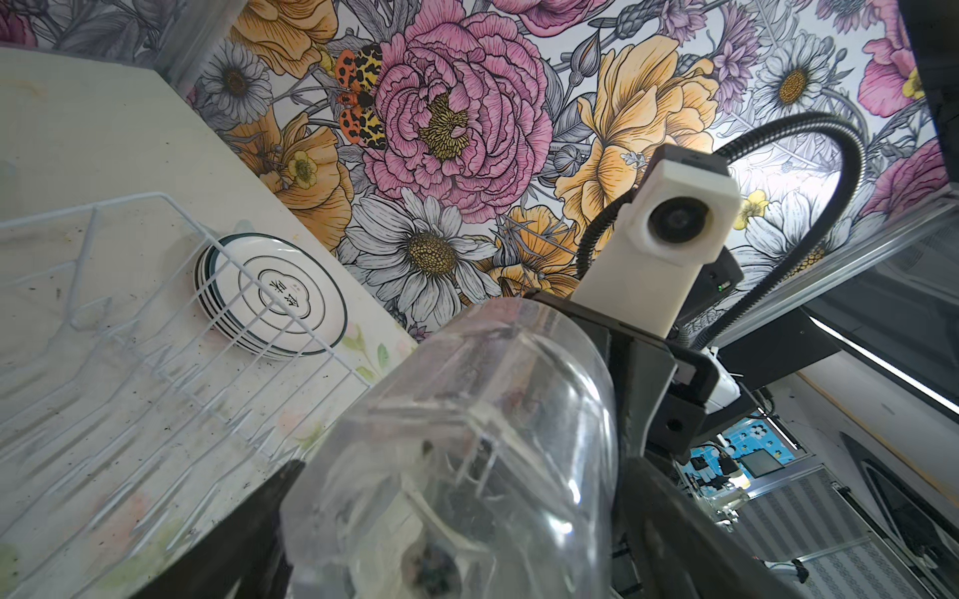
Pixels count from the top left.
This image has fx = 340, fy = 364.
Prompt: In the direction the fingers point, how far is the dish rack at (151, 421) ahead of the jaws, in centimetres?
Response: Something like 15.6 centimetres.

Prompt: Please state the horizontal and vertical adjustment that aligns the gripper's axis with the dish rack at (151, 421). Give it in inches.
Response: It's 10.7 inches to the left and 5.6 inches down.

